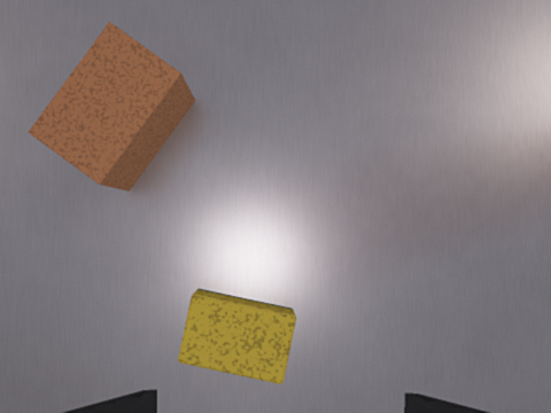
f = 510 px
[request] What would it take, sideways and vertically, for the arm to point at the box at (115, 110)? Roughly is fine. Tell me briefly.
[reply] 4 in left and 5 in up, roughly.
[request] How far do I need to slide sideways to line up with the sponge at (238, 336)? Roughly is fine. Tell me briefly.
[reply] About 1 in left, I think.
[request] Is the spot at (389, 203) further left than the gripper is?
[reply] no
